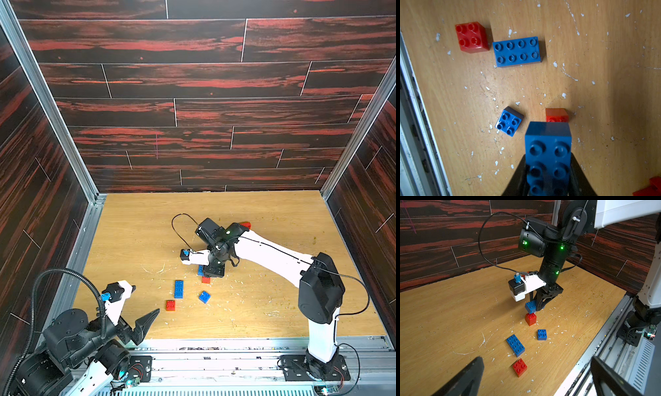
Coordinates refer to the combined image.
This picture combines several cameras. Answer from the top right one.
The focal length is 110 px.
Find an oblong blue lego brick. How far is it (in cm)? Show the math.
Position in the image: (548, 146)
Edges: (525, 158), (570, 158)
Size in pixels = 570 - 525 = 45 px
Physical size: about 3.1 cm
Distance from the camera = focal length * physical size / size in pixels = 110 * 3.1 / 45 = 7.6 cm
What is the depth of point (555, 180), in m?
0.08
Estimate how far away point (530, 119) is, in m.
0.19
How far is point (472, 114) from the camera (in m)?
0.19
